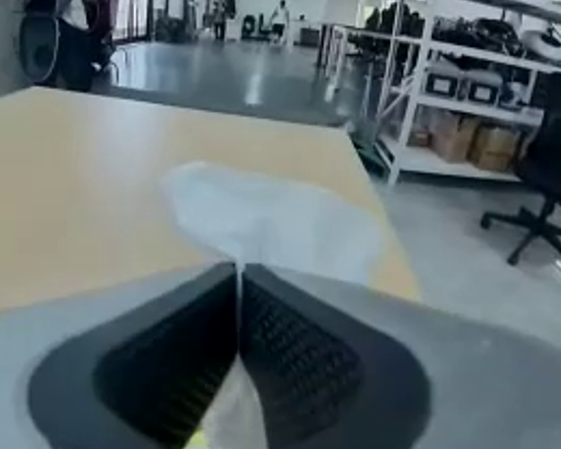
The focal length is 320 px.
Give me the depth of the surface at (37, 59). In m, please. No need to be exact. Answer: I'd estimate 1.71 metres.
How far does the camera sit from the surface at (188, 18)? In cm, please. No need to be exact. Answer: 423 centimetres.
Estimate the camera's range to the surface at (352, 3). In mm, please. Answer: Close to 4229 millimetres.
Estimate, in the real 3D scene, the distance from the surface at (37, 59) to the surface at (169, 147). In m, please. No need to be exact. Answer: About 2.02 metres.
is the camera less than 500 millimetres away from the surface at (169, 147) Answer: no
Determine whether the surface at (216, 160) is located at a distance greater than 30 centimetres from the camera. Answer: yes
